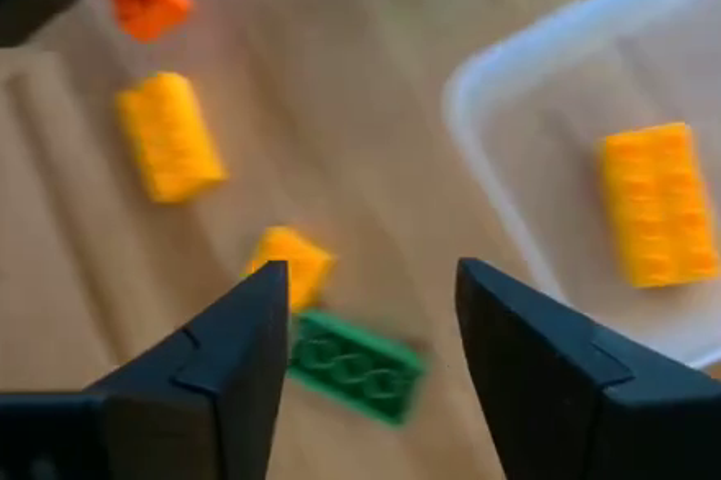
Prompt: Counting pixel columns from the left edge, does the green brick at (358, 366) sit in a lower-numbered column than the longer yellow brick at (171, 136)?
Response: No

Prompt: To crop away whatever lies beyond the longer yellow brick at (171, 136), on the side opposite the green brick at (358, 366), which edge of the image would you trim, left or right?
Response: Left

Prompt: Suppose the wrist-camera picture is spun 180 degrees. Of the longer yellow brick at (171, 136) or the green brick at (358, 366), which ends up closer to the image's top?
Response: The green brick

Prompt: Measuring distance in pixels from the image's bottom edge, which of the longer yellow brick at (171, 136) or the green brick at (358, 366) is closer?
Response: The green brick

